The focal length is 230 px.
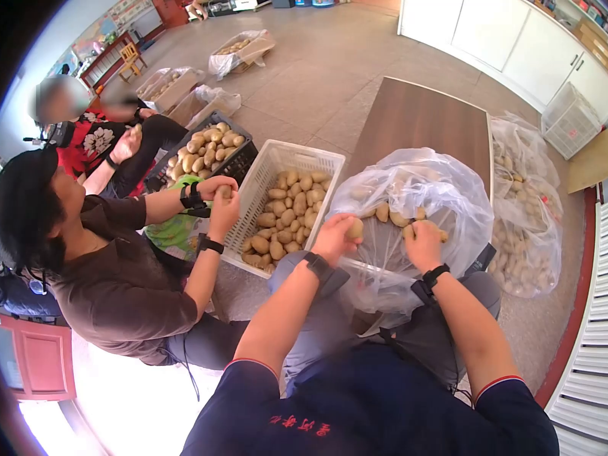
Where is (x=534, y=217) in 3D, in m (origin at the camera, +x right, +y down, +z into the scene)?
(1.137, -0.073, 0.740)

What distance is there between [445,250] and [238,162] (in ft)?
2.657

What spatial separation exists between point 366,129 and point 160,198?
2.450 feet

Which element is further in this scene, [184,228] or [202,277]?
[184,228]

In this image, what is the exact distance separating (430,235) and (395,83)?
0.822m

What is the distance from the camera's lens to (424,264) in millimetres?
468

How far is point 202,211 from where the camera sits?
0.667 metres

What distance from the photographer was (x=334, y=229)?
0.504m

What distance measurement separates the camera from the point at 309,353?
0.471 metres

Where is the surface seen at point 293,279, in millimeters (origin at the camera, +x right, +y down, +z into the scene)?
(-20, 98, 444)

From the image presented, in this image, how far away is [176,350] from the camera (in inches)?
21.22

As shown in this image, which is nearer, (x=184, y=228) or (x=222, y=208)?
(x=222, y=208)

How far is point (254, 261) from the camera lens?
0.844m

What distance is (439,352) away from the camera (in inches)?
16.14

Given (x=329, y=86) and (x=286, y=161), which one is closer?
(x=286, y=161)

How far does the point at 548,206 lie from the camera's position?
28.26 inches

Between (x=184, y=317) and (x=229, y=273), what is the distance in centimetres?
55.8

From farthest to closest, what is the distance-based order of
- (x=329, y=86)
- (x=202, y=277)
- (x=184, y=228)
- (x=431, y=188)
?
(x=329, y=86) → (x=184, y=228) → (x=431, y=188) → (x=202, y=277)

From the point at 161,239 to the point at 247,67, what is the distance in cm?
151.7

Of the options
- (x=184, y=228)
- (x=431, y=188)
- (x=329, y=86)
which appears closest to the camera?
(x=431, y=188)

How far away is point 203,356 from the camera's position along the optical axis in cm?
47.1

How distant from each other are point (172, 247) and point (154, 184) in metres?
0.438

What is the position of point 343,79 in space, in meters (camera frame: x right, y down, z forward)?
(0.222, -0.976, 1.288)
